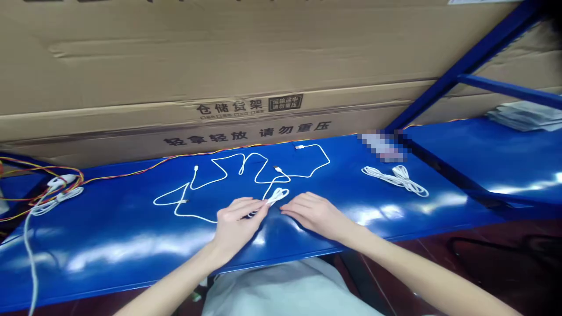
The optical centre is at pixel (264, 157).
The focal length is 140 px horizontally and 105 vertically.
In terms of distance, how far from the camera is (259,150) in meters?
0.474

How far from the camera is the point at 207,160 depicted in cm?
44.7

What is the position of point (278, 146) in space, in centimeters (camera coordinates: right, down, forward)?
(4.7, -5.1, 48.3)

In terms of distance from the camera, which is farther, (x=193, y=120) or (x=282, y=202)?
(x=282, y=202)

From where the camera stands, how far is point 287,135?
0.466 metres

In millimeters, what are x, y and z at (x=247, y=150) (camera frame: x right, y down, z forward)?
(-60, -34, 477)

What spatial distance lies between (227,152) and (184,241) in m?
0.317

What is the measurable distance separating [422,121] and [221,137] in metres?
0.725

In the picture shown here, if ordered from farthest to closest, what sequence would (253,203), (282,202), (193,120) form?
(282,202), (193,120), (253,203)

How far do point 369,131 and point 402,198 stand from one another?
30.4 centimetres

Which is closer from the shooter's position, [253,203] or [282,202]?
[253,203]

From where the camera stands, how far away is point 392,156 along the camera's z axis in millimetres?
431

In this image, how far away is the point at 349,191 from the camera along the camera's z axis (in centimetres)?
39.8

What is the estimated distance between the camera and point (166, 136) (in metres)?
0.383

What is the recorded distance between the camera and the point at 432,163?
0.411 metres

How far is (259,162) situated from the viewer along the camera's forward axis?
0.425 meters

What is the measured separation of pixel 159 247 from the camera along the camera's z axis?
293mm

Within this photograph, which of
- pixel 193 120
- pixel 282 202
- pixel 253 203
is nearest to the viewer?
pixel 253 203

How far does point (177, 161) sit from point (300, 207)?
16.22 inches

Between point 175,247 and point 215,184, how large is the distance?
0.607 ft

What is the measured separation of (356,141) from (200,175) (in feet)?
1.808

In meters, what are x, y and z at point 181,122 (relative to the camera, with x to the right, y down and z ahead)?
(-0.199, -0.111, 0.332)
